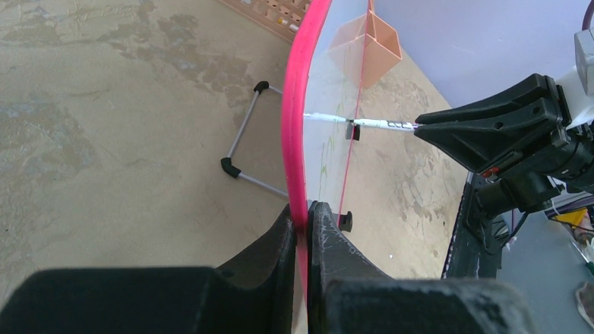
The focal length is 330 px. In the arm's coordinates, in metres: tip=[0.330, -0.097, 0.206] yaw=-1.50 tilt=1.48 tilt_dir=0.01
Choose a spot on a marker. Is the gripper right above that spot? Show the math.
Marker: at (401, 124)
Where the gripper would land: (186, 294)
Gap right in the picture ≈ 0.153 m
Gap up in the picture ≈ 0.175 m
Picture right, in the arm's axes = (cos(yaw), sin(yaw)) = (cos(-1.50), sin(-1.50)) = (0.071, -0.997)
Picture up, in the arm's axes = (-sin(yaw), cos(yaw)) = (0.997, 0.071)
Move = gap right × picture right + gap up × picture up = 0.153 × (0.071, -0.997) + 0.175 × (0.997, 0.071) = (0.185, -0.140) m
Goal = tip + move = (0.330, -0.097) + (0.185, -0.140) = (0.515, -0.237) m
Length of the move = √(0.185² + (-0.140)²) = 0.232 m
Lined up (within 0.02 m)? 0.232 ≥ 0.02, so no
